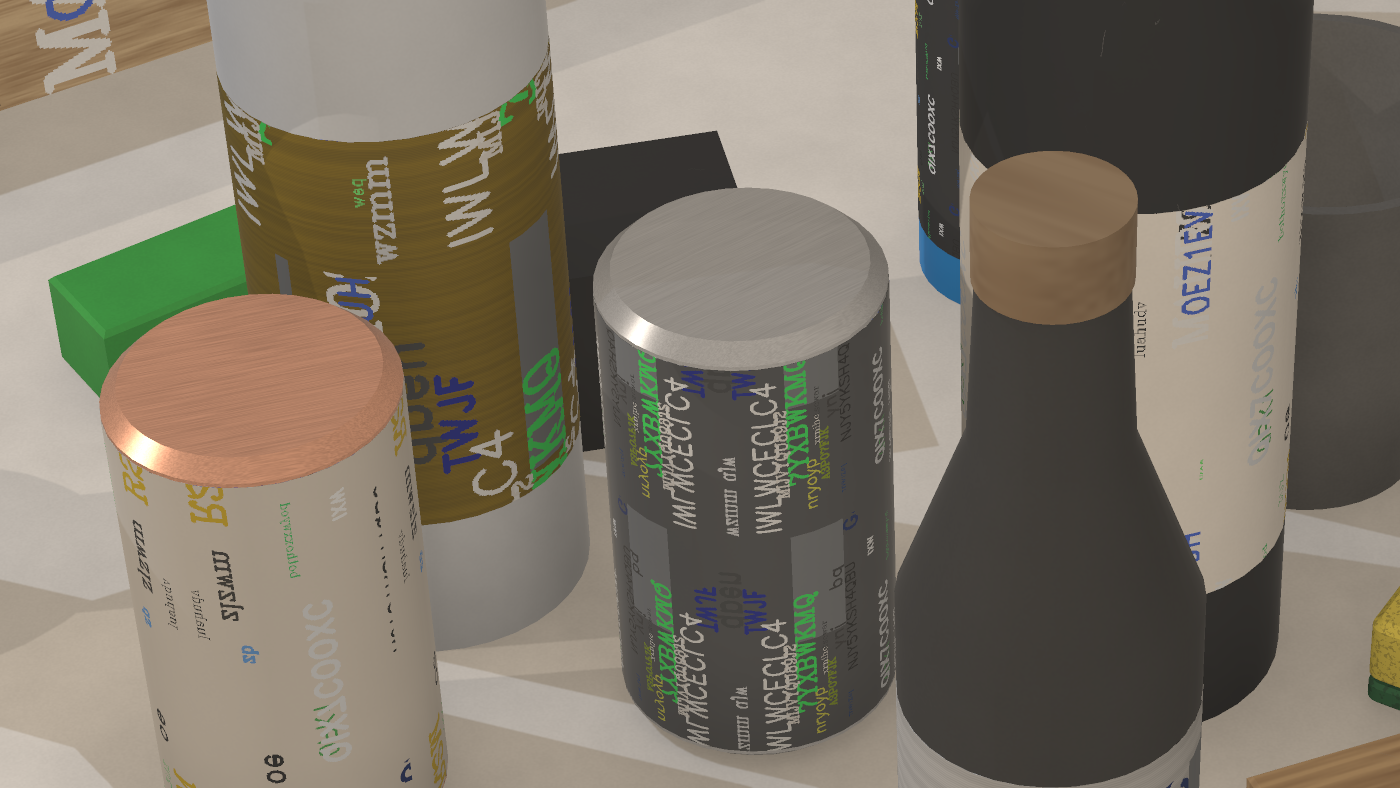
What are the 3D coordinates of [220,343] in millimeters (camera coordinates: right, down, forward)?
(-105, -11, 879)

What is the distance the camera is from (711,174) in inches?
40.87

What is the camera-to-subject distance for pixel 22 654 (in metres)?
0.986

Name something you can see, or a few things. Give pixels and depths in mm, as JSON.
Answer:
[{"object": "bottle", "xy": [1050, 520], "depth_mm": 741}]

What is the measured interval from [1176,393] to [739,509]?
0.328 ft

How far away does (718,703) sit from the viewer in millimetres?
932

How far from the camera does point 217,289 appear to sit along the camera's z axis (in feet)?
3.463

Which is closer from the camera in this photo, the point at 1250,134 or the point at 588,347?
the point at 1250,134

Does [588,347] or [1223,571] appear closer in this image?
[1223,571]

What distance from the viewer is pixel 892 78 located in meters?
1.170

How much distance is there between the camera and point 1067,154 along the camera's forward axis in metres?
0.730

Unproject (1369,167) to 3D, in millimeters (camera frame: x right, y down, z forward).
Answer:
(169, -57, 1016)

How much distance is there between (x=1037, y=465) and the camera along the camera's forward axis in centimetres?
73.7

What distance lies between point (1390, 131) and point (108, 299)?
33.3 centimetres

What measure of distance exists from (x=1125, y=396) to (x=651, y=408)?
174mm

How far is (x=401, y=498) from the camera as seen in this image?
0.877m

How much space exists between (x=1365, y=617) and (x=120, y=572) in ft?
1.012
